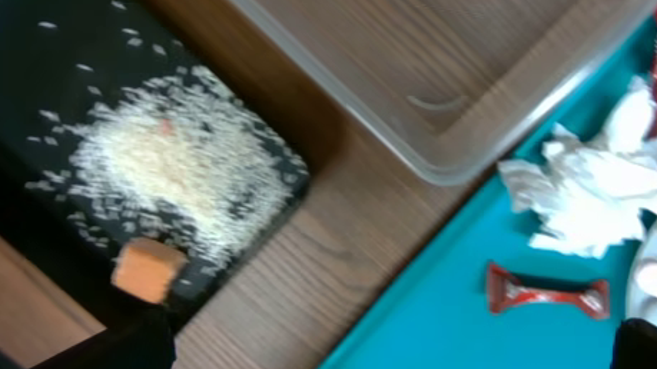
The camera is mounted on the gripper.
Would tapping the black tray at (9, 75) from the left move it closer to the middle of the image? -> yes
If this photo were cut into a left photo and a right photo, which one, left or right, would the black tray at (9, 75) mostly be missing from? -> right
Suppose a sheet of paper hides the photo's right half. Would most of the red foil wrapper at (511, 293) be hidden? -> yes
